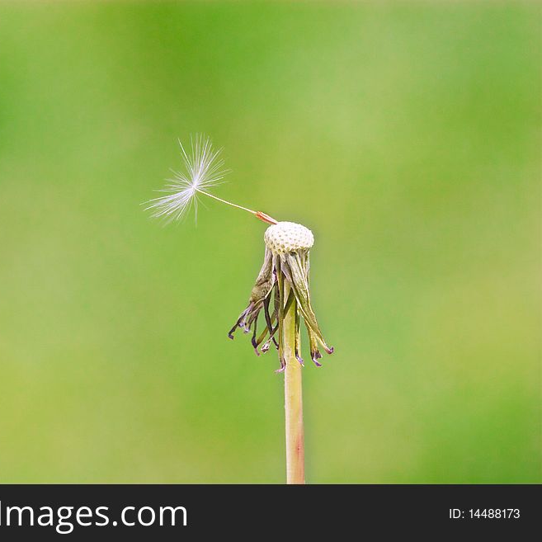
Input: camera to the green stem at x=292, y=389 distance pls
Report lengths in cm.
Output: 15.6 cm
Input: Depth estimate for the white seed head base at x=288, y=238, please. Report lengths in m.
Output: 0.160 m
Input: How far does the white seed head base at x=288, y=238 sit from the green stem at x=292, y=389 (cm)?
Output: 2.4 cm
